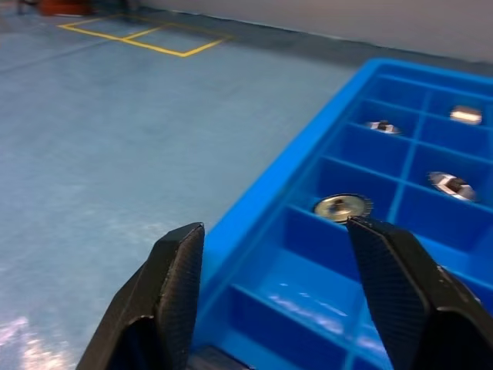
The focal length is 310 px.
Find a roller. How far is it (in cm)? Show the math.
Location: (341, 207)
Endpoints: (313, 208), (371, 208)
Size in the image = 371 − 313 = 58 px
Real size ≈ 3.0 cm
Depth = focal length × real size ÷ size in the image = 310 × 3.0 ÷ 58 = 16.0 cm
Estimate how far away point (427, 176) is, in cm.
19.5
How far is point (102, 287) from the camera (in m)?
0.159
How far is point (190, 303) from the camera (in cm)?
8.2
